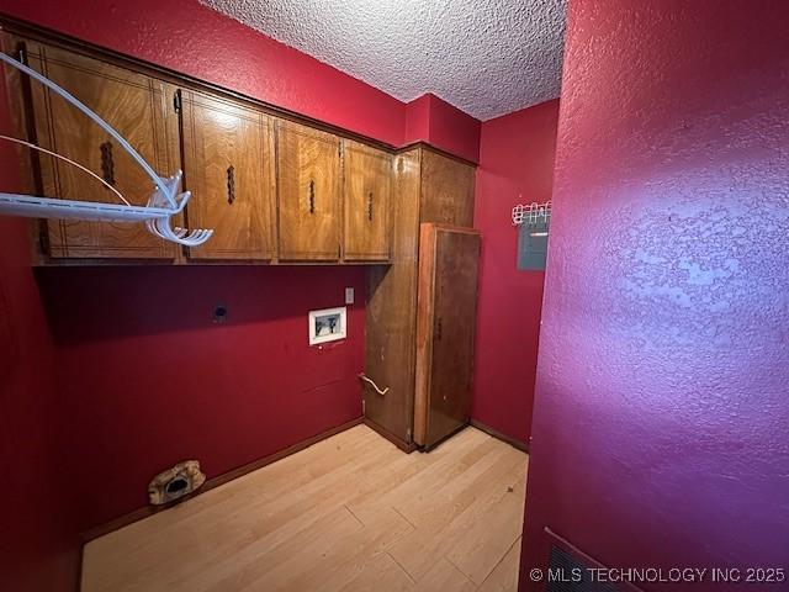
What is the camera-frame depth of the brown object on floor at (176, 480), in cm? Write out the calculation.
Edge pixels: (147, 496), (202, 470)
Real span parallel to the image plane ≈ 34.9 cm
Span in the image = √((202 - 147)² + (496 - 470)²) = 61 px
Focal length ≈ 310 px
Distance from the camera = focal length · real span / span in the image = 310 · 34.9 / 61 = 177.4 cm
